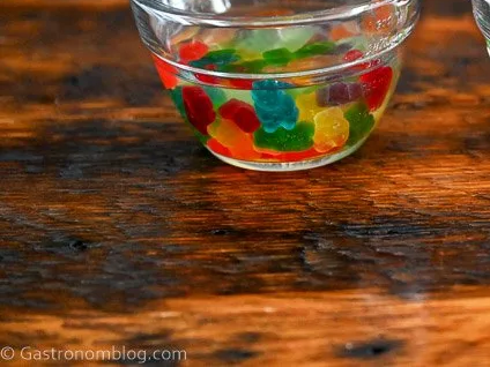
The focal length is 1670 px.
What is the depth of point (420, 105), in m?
0.534
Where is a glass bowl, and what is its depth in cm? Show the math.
Position in the image: (279, 35)
Opposite edges: (142, 37), (410, 30)
Size in the image = √((410 − 142)² + (37 − 30)²) = 268 px
Actual size ≈ 7.9 cm
Depth = focal length × actual size ÷ size in the image = 1670 × 7.9 ÷ 268 = 49.2 cm
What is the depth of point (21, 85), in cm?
54.6
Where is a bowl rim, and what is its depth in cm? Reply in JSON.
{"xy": [282, 20], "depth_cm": 46.1}
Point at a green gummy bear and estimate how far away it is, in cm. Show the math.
Position in the image: (287, 137)
Opposite edges: (253, 141), (313, 135)
Size in the image = √((313 − 253)² + (141 − 135)²) = 60 px
Actual size ≈ 1.8 cm
Depth = focal length × actual size ÷ size in the image = 1670 × 1.8 ÷ 60 = 50.1 cm
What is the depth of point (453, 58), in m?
0.565
